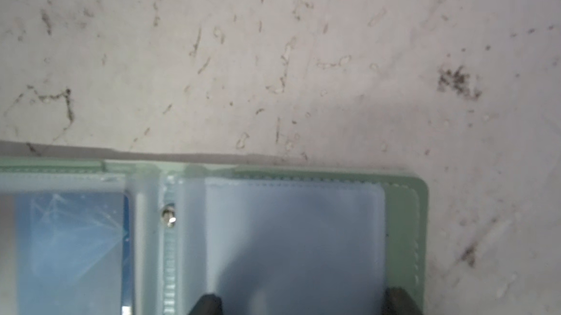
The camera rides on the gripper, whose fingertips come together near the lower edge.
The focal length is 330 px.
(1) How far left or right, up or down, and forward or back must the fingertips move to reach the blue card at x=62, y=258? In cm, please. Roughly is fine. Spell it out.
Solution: Left eight centimetres, up zero centimetres, forward two centimetres
